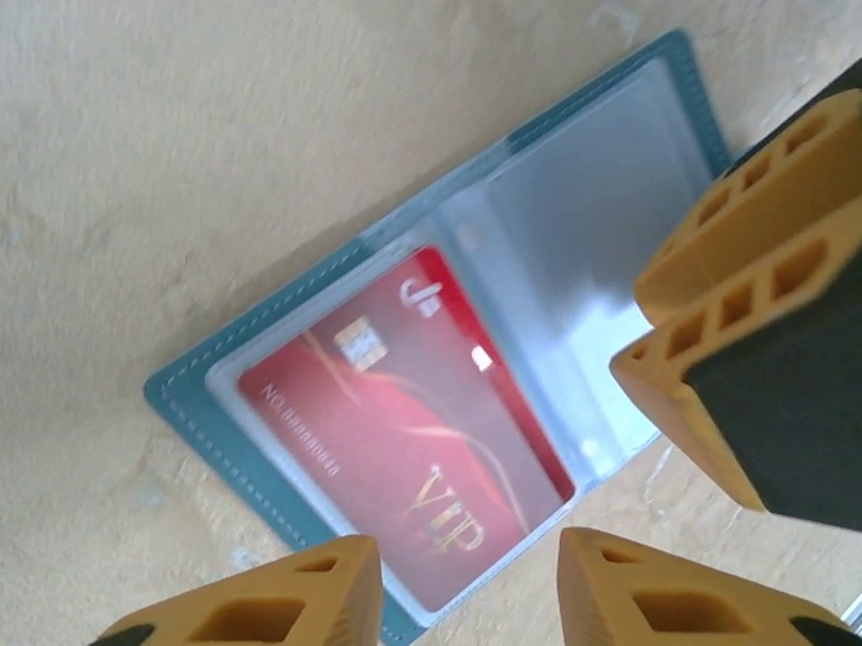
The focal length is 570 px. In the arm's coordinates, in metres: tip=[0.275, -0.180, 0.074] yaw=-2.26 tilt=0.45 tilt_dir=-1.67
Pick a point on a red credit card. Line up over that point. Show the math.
Red credit card: at (401, 439)
Where the gripper would land: (391, 450)
Error right in the image ≈ 0.002 m
Error up in the image ≈ 0.003 m
Image right, in the arm's axes = (cos(yaw), sin(yaw)) = (cos(-2.26), sin(-2.26)) = (-0.636, -0.772)
Image up, in the arm's axes = (-sin(yaw), cos(yaw)) = (0.772, -0.636)
Move = error right · image right + error up · image up = 0.002 · (-0.636, -0.772) + 0.003 · (0.772, -0.636) = (0.001, -0.003) m
New position = tip + move = (0.275, -0.180) + (0.001, -0.003) = (0.276, -0.183) m
Distance to move = √(0.001² + (-0.003)²) = 0.003 m
Lined up before moving (within 0.02 m)? 0.003 < 0.02, so yes
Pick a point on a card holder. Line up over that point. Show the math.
Card holder: at (189, 398)
Where the gripper would land: (391, 450)
Error right in the image ≈ -0.044 m
Error up in the image ≈ 0.017 m
Image right, in the arm's axes = (cos(yaw), sin(yaw)) = (cos(-2.26), sin(-2.26)) = (-0.636, -0.772)
Image up, in the arm's axes = (-sin(yaw), cos(yaw)) = (0.772, -0.636)
Move = error right · image right + error up · image up = -0.044 · (-0.636, -0.772) + 0.017 · (0.772, -0.636) = (0.041, 0.023) m
New position = tip + move = (0.275, -0.180) + (0.041, 0.023) = (0.316, -0.157) m
Distance to move = √(0.041² + 0.023²) = 0.047 m
Lined up before moving (within 0.02 m)? 0.047 ≥ 0.02, so no
